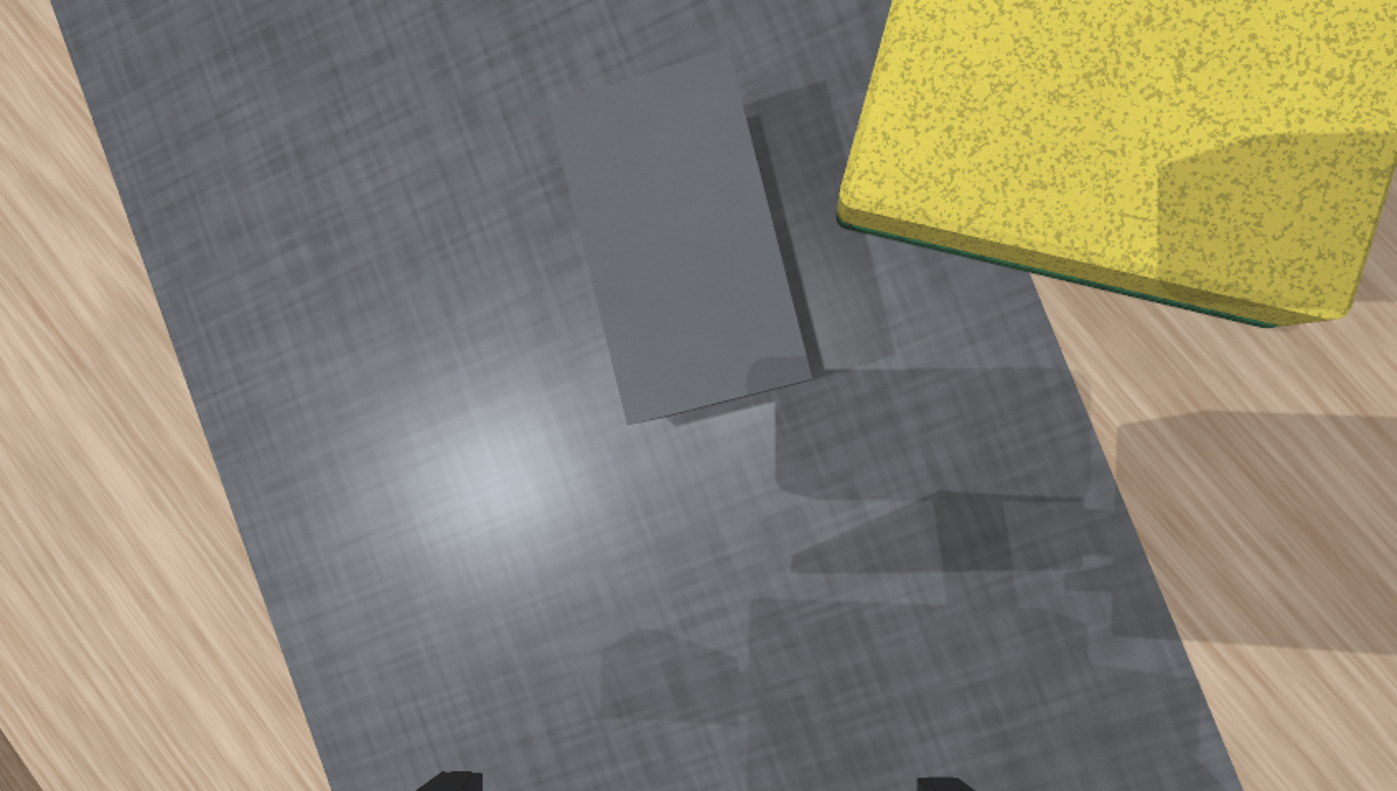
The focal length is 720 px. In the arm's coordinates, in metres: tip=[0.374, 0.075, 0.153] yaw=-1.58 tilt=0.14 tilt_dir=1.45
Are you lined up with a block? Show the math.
Block: at (679, 239)
Going straight down, the gripper lands at: (748, 604)
Gap right in the picture ≈ -0.013 m
Gap up in the picture ≈ 0.094 m
Picture right, in the arm's axes = (cos(yaw), sin(yaw)) = (cos(-1.58), sin(-1.58)) = (-0.009, -1.000)
Picture up, in the arm's axes = (-sin(yaw), cos(yaw)) = (1.000, -0.009)
Move = gap right · picture right + gap up · picture up = -0.013 · (-0.009, -1.000) + 0.094 · (1.000, -0.009) = (0.094, 0.012) m
Goal = tip + move = (0.374, 0.075) + (0.094, 0.012) = (0.468, 0.087) m
Distance to move = √(0.094² + 0.012²) = 0.095 m
Lined up (within 0.02 m)? 0.095 ≥ 0.02, so no
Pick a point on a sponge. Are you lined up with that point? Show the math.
Sponge: at (1137, 145)
Going straight down, the gripper lands at: (748, 604)
Gap right in the picture ≈ 0.088 m
Gap up in the picture ≈ 0.116 m
Picture right, in the arm's axes = (cos(yaw), sin(yaw)) = (cos(-1.58), sin(-1.58)) = (-0.009, -1.000)
Picture up, in the arm's axes = (-sin(yaw), cos(yaw)) = (1.000, -0.009)
Move = gap right · picture right + gap up · picture up = 0.088 · (-0.009, -1.000) + 0.116 · (1.000, -0.009) = (0.115, -0.089) m
Goal = tip + move = (0.374, 0.075) + (0.115, -0.089) = (0.489, -0.014) m
Distance to move = √(0.115² + (-0.089)²) = 0.145 m
Lined up (within 0.02 m)? 0.145 ≥ 0.02, so no
